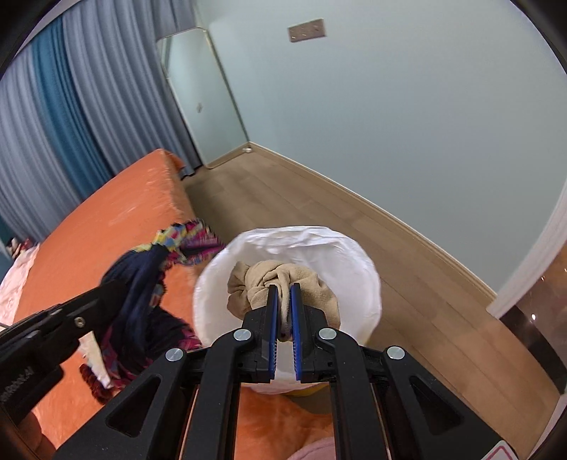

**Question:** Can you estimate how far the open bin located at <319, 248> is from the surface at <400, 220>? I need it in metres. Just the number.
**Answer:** 0.733

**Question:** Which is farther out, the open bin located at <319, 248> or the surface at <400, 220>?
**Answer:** surface at <400, 220>

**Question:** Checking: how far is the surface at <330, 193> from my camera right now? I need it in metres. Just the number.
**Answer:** 1.245

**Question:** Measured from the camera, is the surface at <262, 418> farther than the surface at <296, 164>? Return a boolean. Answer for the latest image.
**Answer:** False

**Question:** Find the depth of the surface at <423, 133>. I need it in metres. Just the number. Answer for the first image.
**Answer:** 0.571

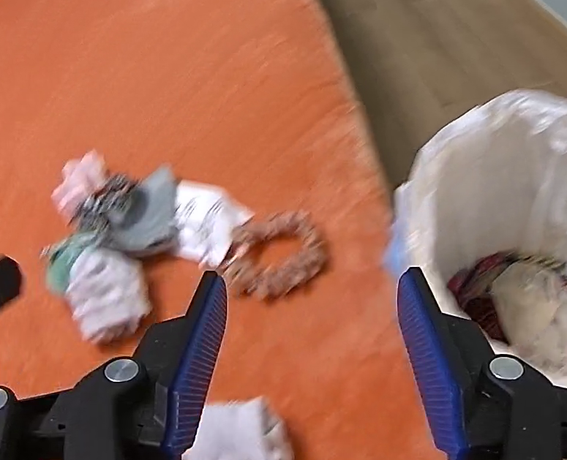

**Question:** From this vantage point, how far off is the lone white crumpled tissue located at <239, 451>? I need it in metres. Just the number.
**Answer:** 0.219

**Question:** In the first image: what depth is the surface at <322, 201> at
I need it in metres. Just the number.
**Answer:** 1.214

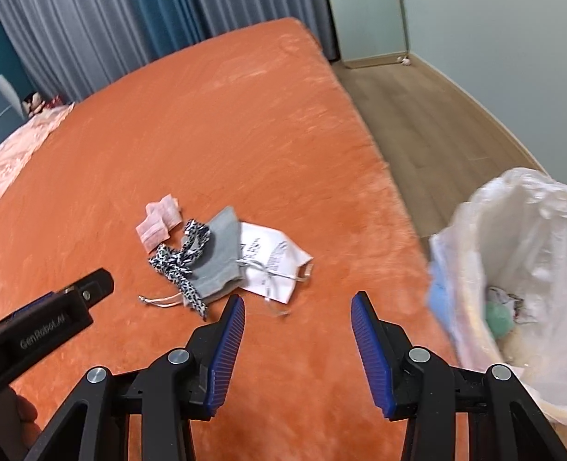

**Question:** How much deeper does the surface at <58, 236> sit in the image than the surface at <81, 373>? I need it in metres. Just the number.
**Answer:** 0.188

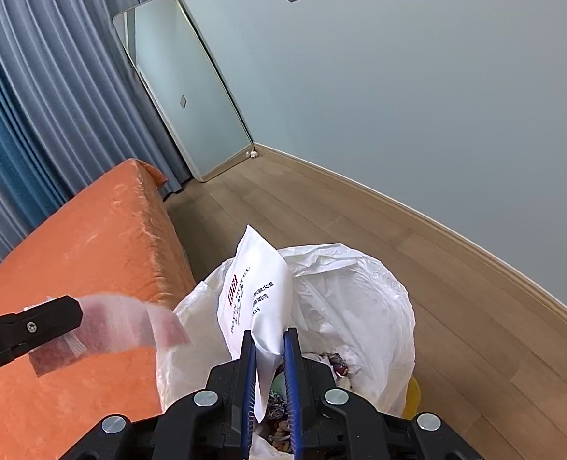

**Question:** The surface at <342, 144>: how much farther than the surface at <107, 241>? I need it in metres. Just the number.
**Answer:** 0.544

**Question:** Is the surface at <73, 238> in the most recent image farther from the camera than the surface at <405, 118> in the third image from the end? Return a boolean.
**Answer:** False

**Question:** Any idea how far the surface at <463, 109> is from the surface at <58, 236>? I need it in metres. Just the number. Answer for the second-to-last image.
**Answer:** 1.609

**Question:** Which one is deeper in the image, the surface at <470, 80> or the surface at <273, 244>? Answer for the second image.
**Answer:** surface at <470, 80>

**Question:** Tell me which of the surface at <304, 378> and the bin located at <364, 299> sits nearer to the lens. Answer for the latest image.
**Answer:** surface at <304, 378>

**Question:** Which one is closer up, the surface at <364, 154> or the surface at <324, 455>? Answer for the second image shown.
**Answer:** surface at <324, 455>

